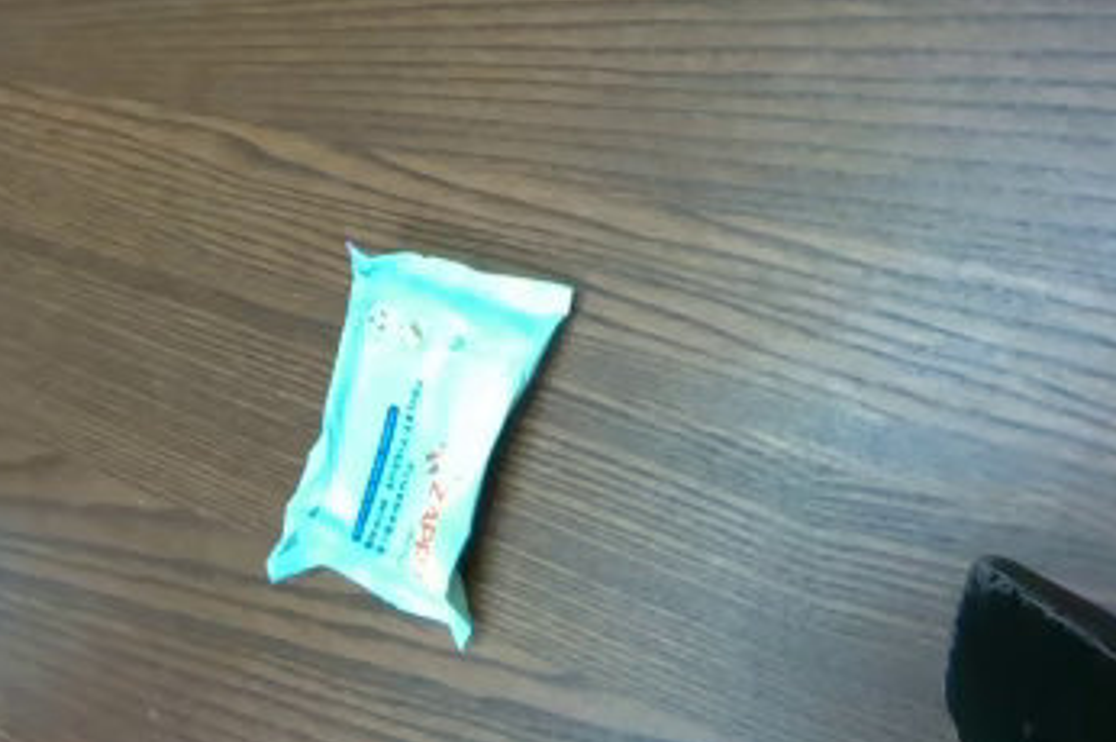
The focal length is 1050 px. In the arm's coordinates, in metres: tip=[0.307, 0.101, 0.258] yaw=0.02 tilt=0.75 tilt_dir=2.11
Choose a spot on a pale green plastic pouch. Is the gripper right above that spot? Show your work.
Pale green plastic pouch: pixel (453, 327)
Where the gripper would land: (792, 502)
Error right in the image ≈ -0.109 m
Error up in the image ≈ 0.058 m
Image right, in the arm's axes = (cos(yaw), sin(yaw)) = (cos(0.02), sin(0.02)) = (1.000, 0.020)
Image up, in the arm's axes = (-sin(yaw), cos(yaw)) = (-0.020, 1.000)
Move = error right × image right + error up × image up = -0.109 × (1.000, 0.020) + 0.058 × (-0.020, 1.000) = (-0.110, 0.056) m
Goal = tip + move = (0.307, 0.101) + (-0.110, 0.056) = (0.197, 0.157) m
Distance to move = √((-0.110)² + 0.056²) = 0.123 m
Lined up (within 0.02 m)? 0.123 ≥ 0.02, so no
